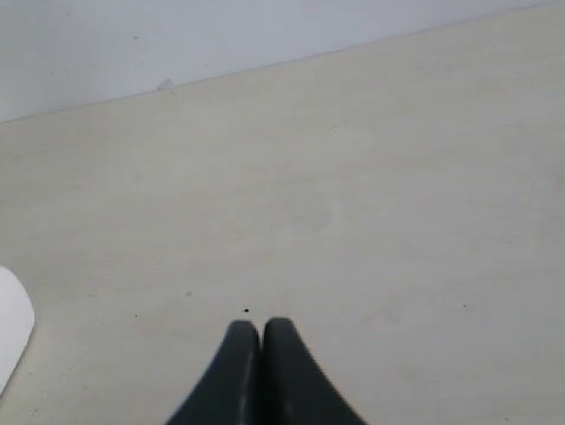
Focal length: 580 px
shallower of the spot at pixel (x=113, y=386) and the spot at pixel (x=142, y=266)	the spot at pixel (x=113, y=386)
the spot at pixel (x=350, y=379) distance to camera	0.319 m
the spot at pixel (x=420, y=82) depth from viewpoint	0.571 m
depth of the spot at pixel (x=50, y=371)	0.376 m
